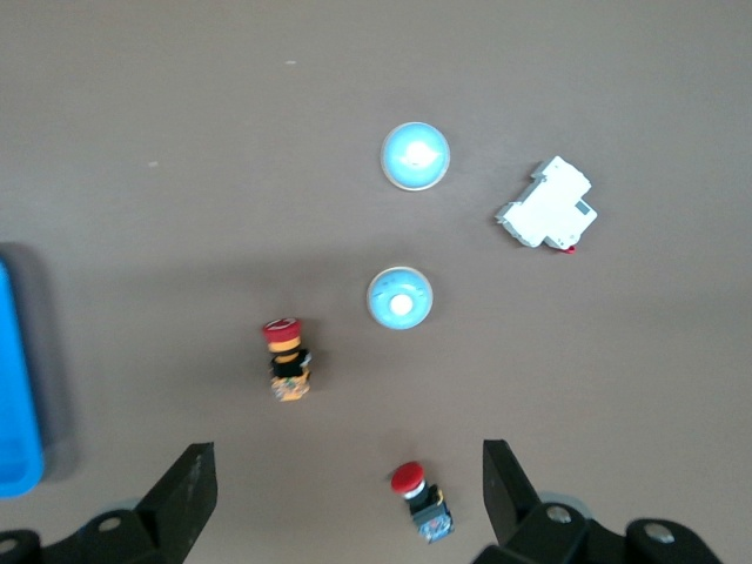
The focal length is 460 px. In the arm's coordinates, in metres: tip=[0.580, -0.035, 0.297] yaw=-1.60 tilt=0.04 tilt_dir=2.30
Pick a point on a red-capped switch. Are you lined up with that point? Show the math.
Red-capped switch: pixel (288, 360)
Spot straight below the gripper: (372, 304)
Gap right in the image ~ -0.084 m
Gap up in the image ~ -0.056 m
Image right, in the arm's axes = (cos(yaw), sin(yaw)) = (cos(-1.60), sin(-1.60)) = (-0.029, -1.000)
Image up, in the arm's axes = (-sin(yaw), cos(yaw)) = (1.000, -0.029)
Move = gap right * image right + gap up * image up = -0.084 * (-0.029, -1.000) + (-0.056) * (1.000, -0.029) = (-0.054, 0.086) m
New position = tip + move = (0.580, -0.035) + (-0.054, 0.086) = (0.526, 0.051) m
Distance to move = sqrt((-0.054)**2 + 0.086**2) = 0.102 m
Lined up (within 0.02 m)? 0.102 >= 0.02, so no
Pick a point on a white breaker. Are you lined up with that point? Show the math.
White breaker: pixel (548, 206)
Spot straight below the gripper: (372, 304)
Gap right in the image ~ 0.162 m
Gap up in the image ~ 0.092 m
Image right, in the arm's axes = (cos(yaw), sin(yaw)) = (cos(-1.60), sin(-1.60)) = (-0.029, -1.000)
Image up, in the arm's axes = (-sin(yaw), cos(yaw)) = (1.000, -0.029)
Move = gap right * image right + gap up * image up = 0.162 * (-0.029, -1.000) + 0.092 * (1.000, -0.029) = (0.087, -0.165) m
New position = tip + move = (0.580, -0.035) + (0.087, -0.165) = (0.667, -0.200) m
Distance to move = sqrt(0.087**2 + (-0.165)**2) = 0.187 m
Lined up (within 0.02 m)? 0.187 >= 0.02, so no
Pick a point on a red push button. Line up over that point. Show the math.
Red push button: pixel (416, 501)
Spot straight below the gripper: (372, 304)
Gap right in the image ~ 0.042 m
Gap up in the image ~ -0.211 m
Image right, in the arm's axes = (cos(yaw), sin(yaw)) = (cos(-1.60), sin(-1.60)) = (-0.029, -1.000)
Image up, in the arm's axes = (-sin(yaw), cos(yaw)) = (1.000, -0.029)
Move = gap right * image right + gap up * image up = 0.042 * (-0.029, -1.000) + (-0.211) * (1.000, -0.029) = (-0.212, -0.036) m
New position = tip + move = (0.580, -0.035) + (-0.212, -0.036) = (0.368, -0.071) m
Distance to move = sqrt((-0.212)**2 + (-0.036)**2) = 0.215 m
Lined up before moving (within 0.02 m)? 0.215 >= 0.02, so no
